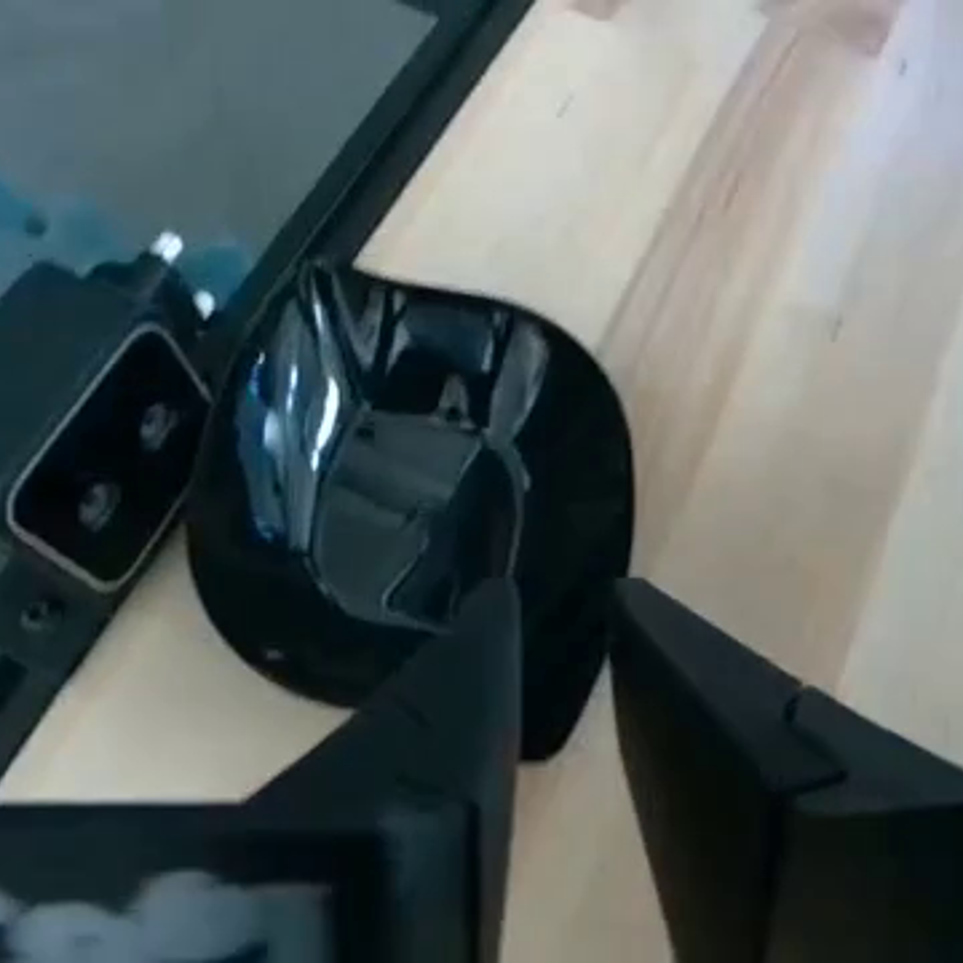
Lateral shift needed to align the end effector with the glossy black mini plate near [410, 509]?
Seen from the wrist camera, the glossy black mini plate near [410, 509] is offset from the fingertips by 2.8 cm left.
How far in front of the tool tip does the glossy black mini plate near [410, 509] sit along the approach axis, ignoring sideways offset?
In the pointing direction, the distance still to close between the jaws and the glossy black mini plate near [410, 509] is 6.0 cm.
